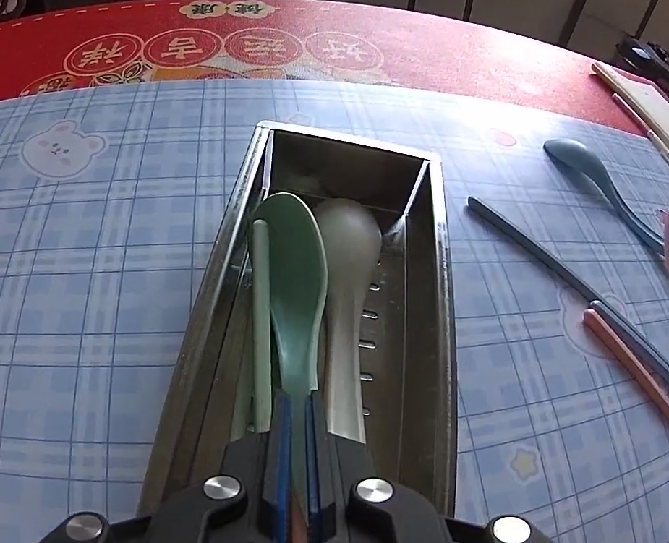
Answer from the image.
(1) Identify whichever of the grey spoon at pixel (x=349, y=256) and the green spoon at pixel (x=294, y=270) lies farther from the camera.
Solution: grey spoon
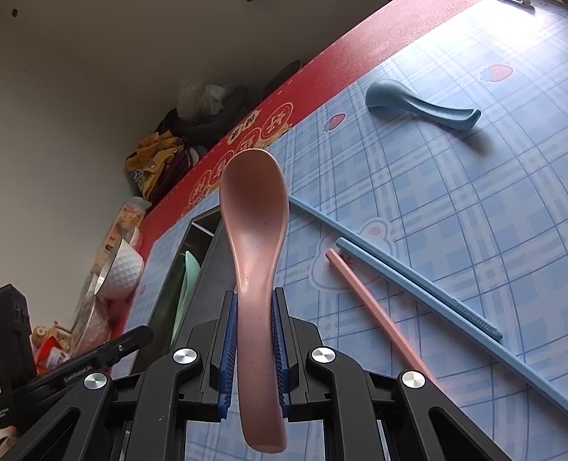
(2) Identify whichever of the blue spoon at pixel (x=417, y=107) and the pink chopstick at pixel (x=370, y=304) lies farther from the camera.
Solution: blue spoon
